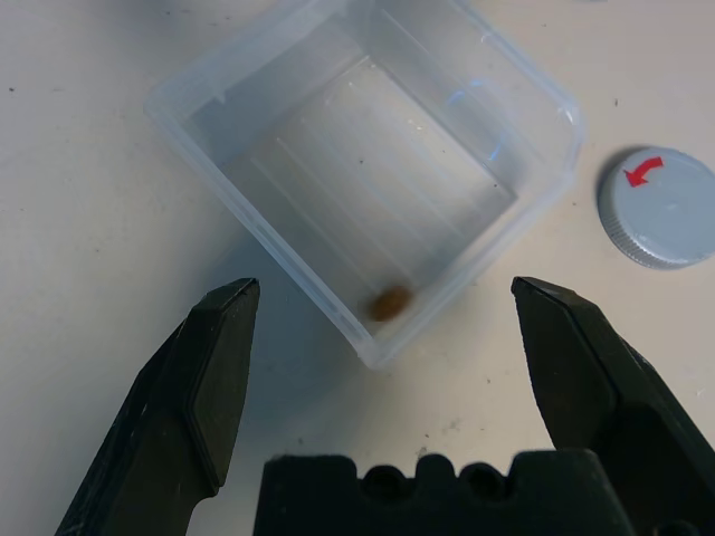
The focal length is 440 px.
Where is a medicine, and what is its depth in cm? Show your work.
Position in the image: (390, 303)
Edges: (369, 317), (409, 288)
Span in pixels = √((409 - 369)² + (317 - 288)²) = 49 px
Actual span ≈ 1.9 cm
Depth = focal length · actual span / span in pixels = 440 · 1.9 / 49 = 17.1 cm
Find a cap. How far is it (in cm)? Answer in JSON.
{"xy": [655, 207], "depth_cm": 17.1}
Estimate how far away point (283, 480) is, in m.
0.06
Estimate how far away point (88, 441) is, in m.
0.15
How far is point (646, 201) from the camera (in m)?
0.17
